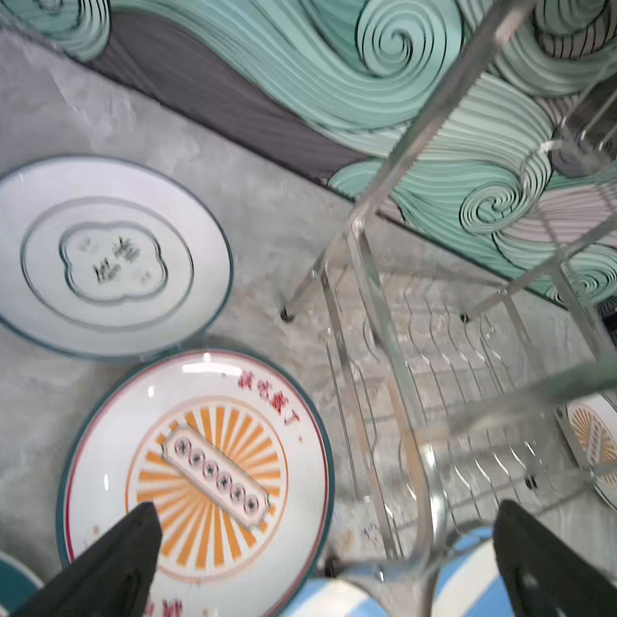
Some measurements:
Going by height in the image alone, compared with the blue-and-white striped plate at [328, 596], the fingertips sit higher.
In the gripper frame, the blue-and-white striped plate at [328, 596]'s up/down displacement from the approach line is 23.4 centimetres down.
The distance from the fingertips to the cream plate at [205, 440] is 22.5 centimetres.
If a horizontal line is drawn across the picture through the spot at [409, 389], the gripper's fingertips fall below it.
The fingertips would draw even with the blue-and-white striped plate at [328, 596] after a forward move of 9.8 centimetres.
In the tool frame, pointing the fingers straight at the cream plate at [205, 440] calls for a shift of 9.9 centimetres left and 12.8 centimetres down.
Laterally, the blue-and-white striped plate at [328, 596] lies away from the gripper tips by 0.3 centimetres right.
